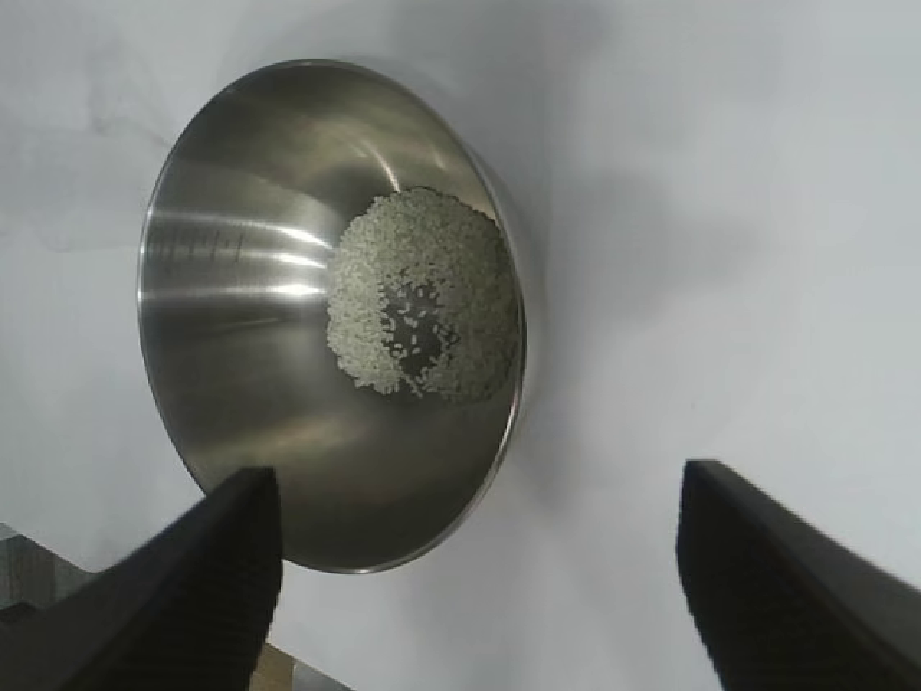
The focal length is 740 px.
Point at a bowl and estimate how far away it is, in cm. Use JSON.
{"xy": [289, 154], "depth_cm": 31.7}
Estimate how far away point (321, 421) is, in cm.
34.6
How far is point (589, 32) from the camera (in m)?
0.310
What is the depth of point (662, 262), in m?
0.302
